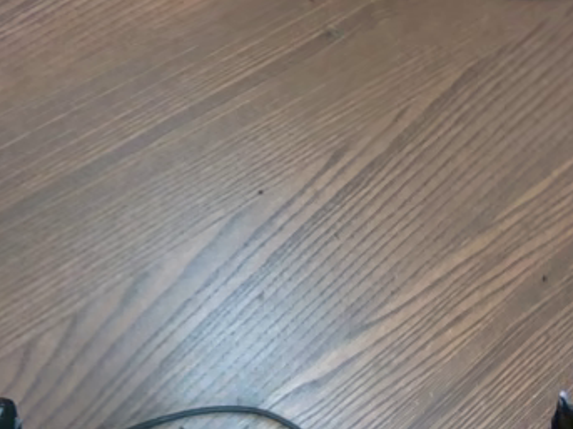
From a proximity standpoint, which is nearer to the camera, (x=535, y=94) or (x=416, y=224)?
(x=416, y=224)

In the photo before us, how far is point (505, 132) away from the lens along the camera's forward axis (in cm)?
47.4

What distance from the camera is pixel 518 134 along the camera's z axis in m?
0.476

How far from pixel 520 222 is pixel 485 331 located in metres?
0.100

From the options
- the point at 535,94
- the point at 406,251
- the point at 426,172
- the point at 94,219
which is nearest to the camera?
the point at 94,219

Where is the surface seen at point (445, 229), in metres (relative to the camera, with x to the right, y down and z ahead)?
(0.125, 0.012, 0.426)

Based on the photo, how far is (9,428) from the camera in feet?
0.295

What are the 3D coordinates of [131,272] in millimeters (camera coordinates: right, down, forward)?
(-106, 40, 371)

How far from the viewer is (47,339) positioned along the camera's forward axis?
34.6cm

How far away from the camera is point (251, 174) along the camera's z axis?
41.6 centimetres

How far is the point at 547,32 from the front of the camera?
0.531 m

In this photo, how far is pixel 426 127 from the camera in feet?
1.514

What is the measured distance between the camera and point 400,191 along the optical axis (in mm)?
432

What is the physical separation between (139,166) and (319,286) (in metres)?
0.159

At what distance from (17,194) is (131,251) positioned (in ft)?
0.292

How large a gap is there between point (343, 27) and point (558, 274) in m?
0.278

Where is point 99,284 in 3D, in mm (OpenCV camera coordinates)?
(-126, 47, 364)

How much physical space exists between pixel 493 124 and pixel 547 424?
0.249 m

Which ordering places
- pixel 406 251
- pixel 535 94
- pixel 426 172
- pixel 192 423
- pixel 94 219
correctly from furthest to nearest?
pixel 535 94 > pixel 426 172 > pixel 406 251 > pixel 94 219 > pixel 192 423

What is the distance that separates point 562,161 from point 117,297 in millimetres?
384

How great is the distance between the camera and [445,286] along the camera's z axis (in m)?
0.407

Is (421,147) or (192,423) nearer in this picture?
(192,423)

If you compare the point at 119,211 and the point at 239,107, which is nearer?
the point at 119,211
